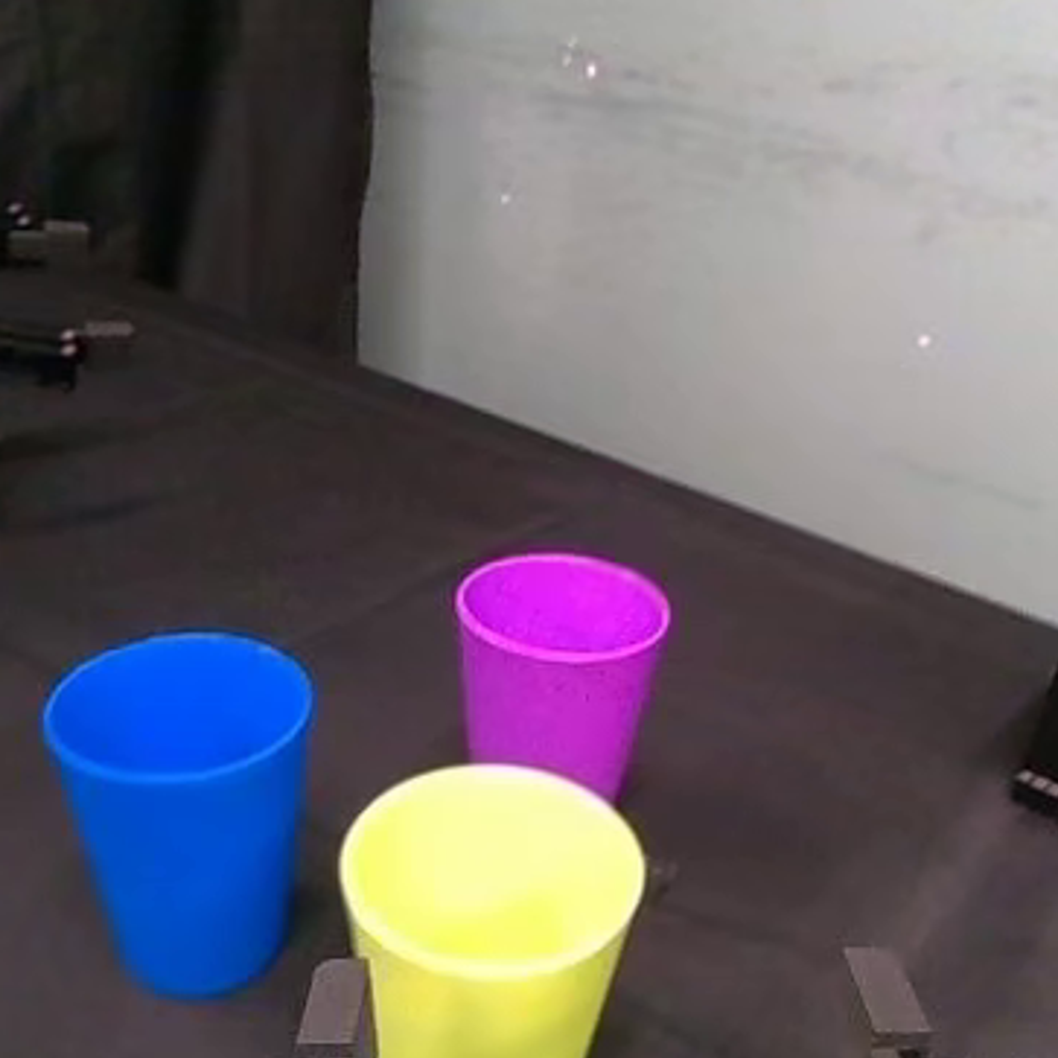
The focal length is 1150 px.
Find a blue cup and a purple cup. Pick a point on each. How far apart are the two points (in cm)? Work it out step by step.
Blue cup: at (176, 733), depth ≈ 32.2 cm
Purple cup: at (531, 698), depth ≈ 32.8 cm
Difference across the image ≈ 10.0 cm
Depth difference = 32.8 - 32.2 = 0.6 cm
Straight-line distance = sqrt(difference across the image^2 + depth difference^2) = sqrt(10.0^2 + 0.6^2) = 10.0 cm
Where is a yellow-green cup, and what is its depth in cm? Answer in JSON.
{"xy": [494, 878], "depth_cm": 27.8}
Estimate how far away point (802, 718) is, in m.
0.448
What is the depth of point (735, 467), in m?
0.915
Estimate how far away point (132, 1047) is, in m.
0.292
